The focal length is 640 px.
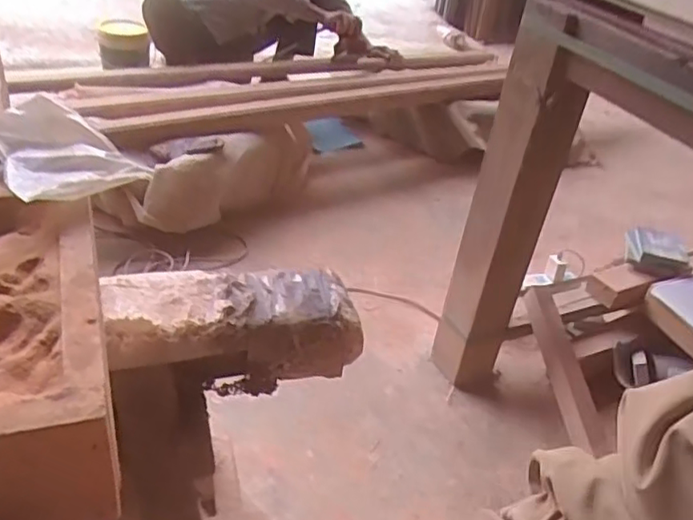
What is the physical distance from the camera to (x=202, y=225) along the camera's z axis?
158.6cm

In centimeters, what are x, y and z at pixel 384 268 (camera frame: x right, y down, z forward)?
(10.2, 2.3, 169.4)

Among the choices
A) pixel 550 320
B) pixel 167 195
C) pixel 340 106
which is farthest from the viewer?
pixel 340 106

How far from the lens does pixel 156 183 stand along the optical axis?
1469 millimetres

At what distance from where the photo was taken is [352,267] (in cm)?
169.2

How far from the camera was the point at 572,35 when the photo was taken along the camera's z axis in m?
0.906

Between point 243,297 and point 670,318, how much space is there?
1089 millimetres

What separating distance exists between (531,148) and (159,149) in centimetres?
88.3

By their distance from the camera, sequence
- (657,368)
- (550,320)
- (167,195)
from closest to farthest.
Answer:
(550,320)
(657,368)
(167,195)

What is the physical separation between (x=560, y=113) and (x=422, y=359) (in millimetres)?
620

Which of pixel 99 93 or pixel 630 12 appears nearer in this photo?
pixel 630 12

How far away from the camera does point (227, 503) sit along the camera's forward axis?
858 mm

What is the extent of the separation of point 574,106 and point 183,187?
0.891 metres

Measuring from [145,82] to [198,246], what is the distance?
478mm

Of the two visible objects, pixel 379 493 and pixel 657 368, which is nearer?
pixel 379 493

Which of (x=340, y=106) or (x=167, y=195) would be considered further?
(x=340, y=106)

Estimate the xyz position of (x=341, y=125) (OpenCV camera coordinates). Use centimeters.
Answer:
(-1.6, -44.4, 212.4)

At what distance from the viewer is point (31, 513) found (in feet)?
0.925

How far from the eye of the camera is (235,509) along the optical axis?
0.854 meters

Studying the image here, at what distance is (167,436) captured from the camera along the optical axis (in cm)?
54.5

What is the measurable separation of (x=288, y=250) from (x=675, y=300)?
933 millimetres

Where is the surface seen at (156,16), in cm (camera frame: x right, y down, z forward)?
(-52.7, -67.5, 178.5)

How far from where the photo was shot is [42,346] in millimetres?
301
